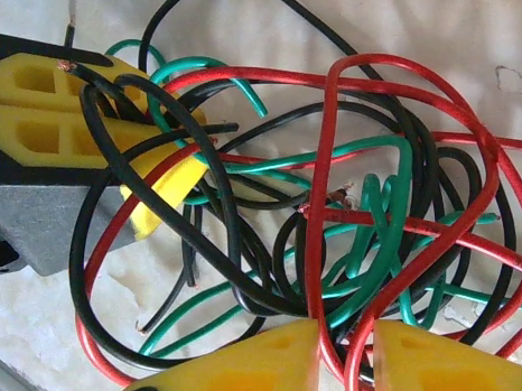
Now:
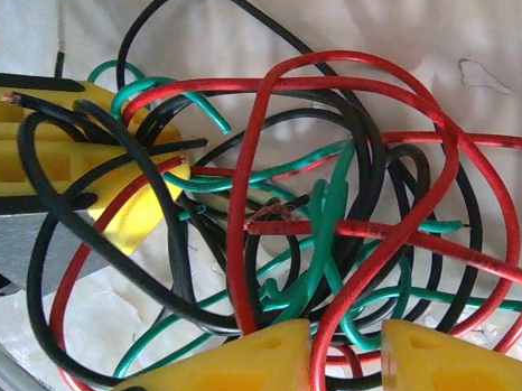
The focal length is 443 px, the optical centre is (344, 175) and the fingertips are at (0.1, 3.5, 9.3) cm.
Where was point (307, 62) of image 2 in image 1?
[356, 62]
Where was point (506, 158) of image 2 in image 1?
out of view
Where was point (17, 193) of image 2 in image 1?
[52, 164]
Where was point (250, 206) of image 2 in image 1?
[274, 195]
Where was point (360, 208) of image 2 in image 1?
[415, 206]
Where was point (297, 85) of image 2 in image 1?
[354, 85]
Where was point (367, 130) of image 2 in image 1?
[419, 132]
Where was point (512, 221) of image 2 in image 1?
out of view
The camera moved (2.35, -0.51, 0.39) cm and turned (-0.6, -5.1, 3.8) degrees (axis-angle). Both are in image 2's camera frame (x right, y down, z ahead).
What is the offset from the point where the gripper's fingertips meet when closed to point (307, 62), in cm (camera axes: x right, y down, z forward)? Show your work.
Match in image 1: (356, 62)
Lens distortion: small
Without the rotation = (356, 62) rotated by (0.6, 5.1, -3.8) degrees = (388, 55)
Parallax in x = 388 − 307 = 81 px
Pixels from centre = 388 − 344 = 44 px
Depth = (focal length × move right − pixels from centre × move ahead) ÷ parallax = (443 × 2.35 − 44 × 0.39) ÷ 81 = (1041.05 − 17.16) ÷ 81 = 1023.89 ÷ 81 = 12.6 cm
Right of the camera = (x − centre x) × depth ÷ focal length = (307 − 344) × 12.6 ÷ 443 = -1.1 cm
Down from the camera = (y − centre y) × depth ÷ focal length = (62 − 175) × 12.6 ÷ 443 = -3.2 cm
Offset = (right, down, depth) − fingertips = (-1.1, -3.2, 12.6) − (0.1, 3.5, 9.3) = (-1.2, -6.7, 3.3) cm
Between the fingers? no
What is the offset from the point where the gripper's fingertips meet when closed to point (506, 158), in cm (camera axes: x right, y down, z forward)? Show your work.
Match in image 1: out of view, so can't triangulate
Estimated depth ≈ 12.3 cm
Right of the camera = (x − centre x) × depth ÷ focal length = (506 − 344) × 12.3 ÷ 443 = 4.5 cm
Down from the camera = (y − centre y) × depth ÷ focal length = (158 − 175) × 12.3 ÷ 443 = -0.5 cm
Offset = (right, down, depth) − fingertips = (4.5, -0.5, 12.3) − (0.1, 3.5, 9.3) = (4.4, -4.0, 3.0) cm
Between the fingers? no
